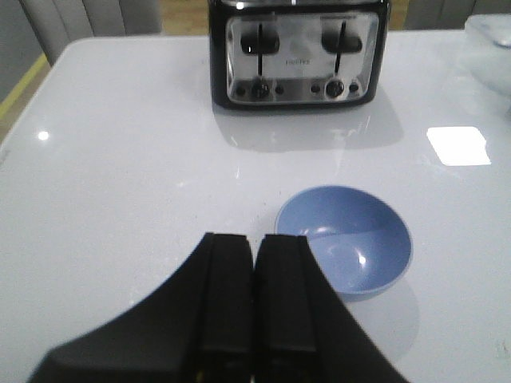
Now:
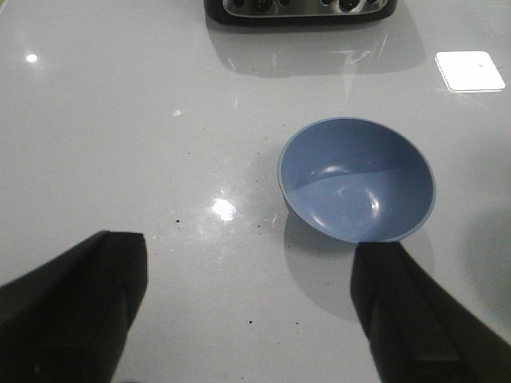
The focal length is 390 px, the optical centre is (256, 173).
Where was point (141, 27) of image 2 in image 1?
[157, 112]
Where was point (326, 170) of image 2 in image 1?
[318, 230]
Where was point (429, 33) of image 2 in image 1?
[406, 115]
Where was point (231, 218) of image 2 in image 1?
hidden
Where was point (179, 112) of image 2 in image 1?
[186, 182]
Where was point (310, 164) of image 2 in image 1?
[303, 226]
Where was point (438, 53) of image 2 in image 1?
[414, 132]
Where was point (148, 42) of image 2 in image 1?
[163, 124]
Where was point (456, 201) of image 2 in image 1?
[436, 259]
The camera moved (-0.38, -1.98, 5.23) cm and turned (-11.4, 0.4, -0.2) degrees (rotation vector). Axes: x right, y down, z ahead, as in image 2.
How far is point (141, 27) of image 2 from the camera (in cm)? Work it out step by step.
Same point in image 1: (157, 112)
Lens distortion: small
With the camera's turn undone = (157, 112) rotated by (11.4, -0.4, 0.2) degrees = (149, 28)
Shift in x = 149 - 141 = 8 px, too small to triangulate
Estimated depth ≈ 55.8 cm
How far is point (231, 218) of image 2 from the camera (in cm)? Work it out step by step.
Same point in image 1: hidden, so can't triangulate
Estimated depth ≈ 37.8 cm
